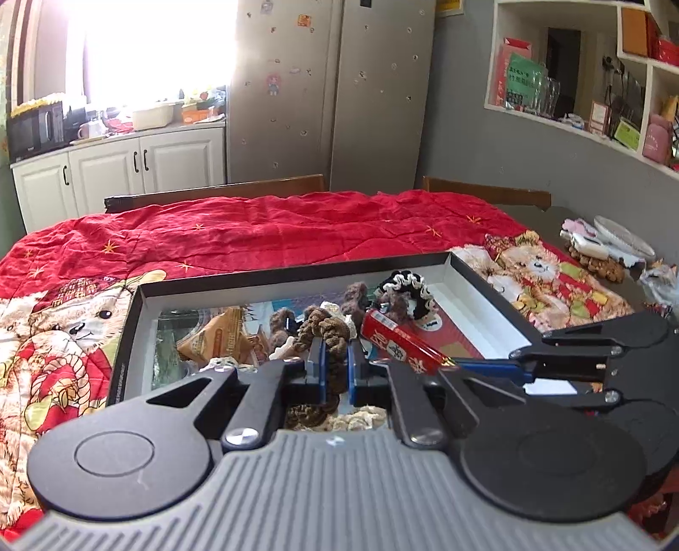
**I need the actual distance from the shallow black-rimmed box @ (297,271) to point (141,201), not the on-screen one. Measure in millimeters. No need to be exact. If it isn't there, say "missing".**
About 451 millimeters

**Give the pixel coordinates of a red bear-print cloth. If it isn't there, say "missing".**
(276,229)

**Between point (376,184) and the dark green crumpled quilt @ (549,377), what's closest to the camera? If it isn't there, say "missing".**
missing

